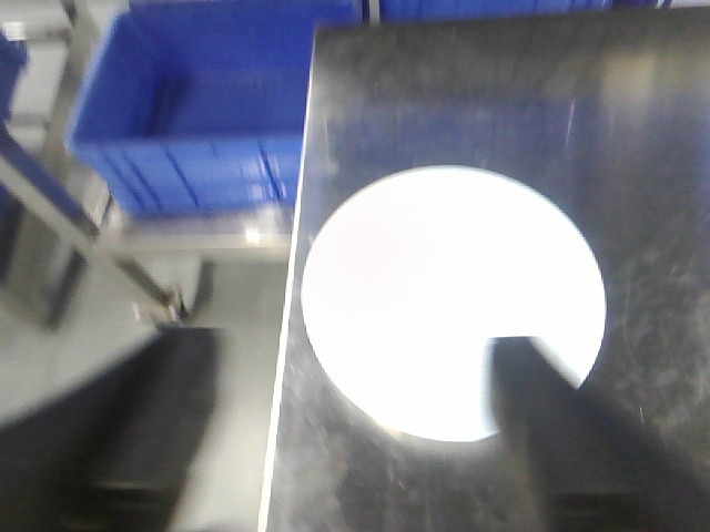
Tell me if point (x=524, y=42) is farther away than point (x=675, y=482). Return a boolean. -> true
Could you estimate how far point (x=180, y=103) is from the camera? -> about 1.05 metres
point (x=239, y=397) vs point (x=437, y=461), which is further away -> point (x=239, y=397)
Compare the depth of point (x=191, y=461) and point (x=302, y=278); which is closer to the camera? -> point (x=191, y=461)
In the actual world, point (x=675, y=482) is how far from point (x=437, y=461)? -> about 0.26 metres
